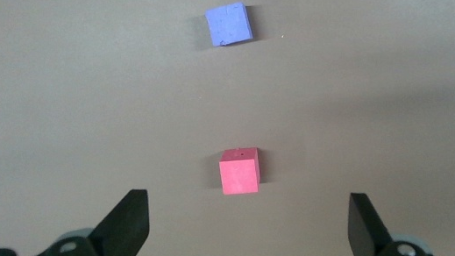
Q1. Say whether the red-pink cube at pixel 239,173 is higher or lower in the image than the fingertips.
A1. Higher.

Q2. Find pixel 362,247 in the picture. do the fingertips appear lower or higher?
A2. Higher.

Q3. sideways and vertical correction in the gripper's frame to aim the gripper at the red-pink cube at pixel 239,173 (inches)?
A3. Left 1.7 inches / down 4.9 inches.

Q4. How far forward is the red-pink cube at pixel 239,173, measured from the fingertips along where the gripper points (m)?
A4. 0.401 metres.

